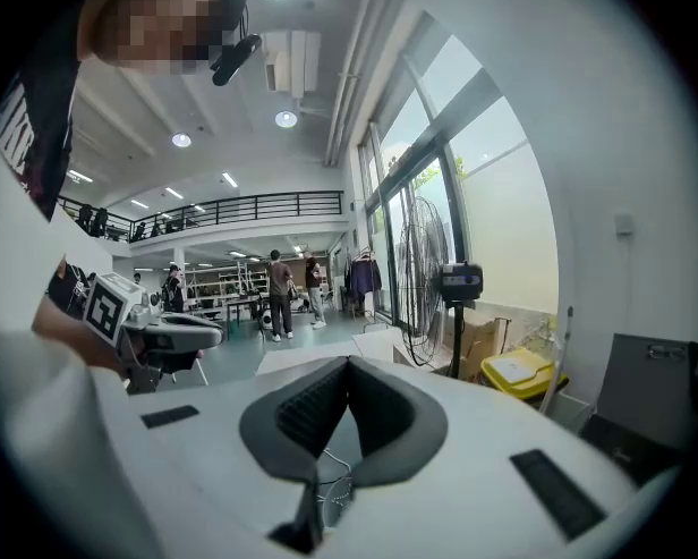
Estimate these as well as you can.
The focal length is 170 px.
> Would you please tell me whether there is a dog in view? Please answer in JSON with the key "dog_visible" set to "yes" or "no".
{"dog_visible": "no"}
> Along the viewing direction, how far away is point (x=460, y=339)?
0.70 meters.
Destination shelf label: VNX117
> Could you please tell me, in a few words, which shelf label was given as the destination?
VNX117
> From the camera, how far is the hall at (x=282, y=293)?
2.99 meters.
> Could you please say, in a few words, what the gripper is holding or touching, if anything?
Nothing that can be seen
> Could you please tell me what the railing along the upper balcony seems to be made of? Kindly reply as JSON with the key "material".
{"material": "metal"}
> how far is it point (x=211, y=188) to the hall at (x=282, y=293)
4.93 meters.
